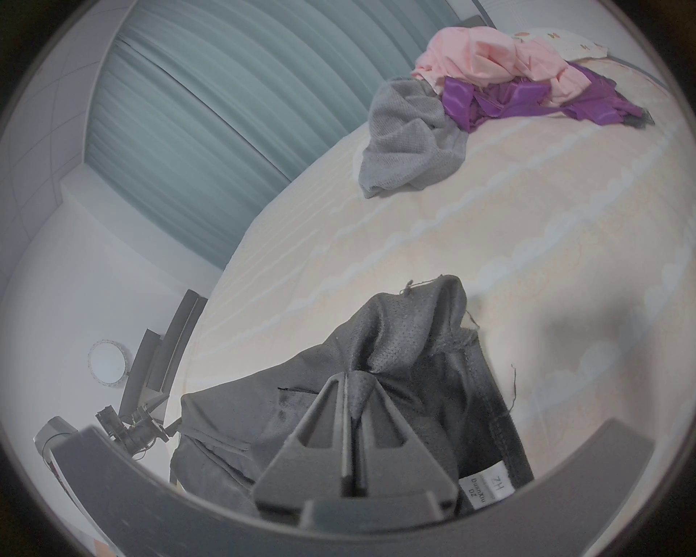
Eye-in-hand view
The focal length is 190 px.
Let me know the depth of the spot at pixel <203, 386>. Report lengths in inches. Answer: 12.9 inches.
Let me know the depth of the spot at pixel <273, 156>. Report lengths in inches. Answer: 48.5 inches.
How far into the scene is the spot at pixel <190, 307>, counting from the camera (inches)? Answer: 70.6 inches.
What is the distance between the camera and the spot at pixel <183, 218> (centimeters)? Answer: 167.8 centimeters.
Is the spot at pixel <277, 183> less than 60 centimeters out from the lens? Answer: Nope.
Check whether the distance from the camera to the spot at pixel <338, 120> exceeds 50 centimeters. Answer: Yep.
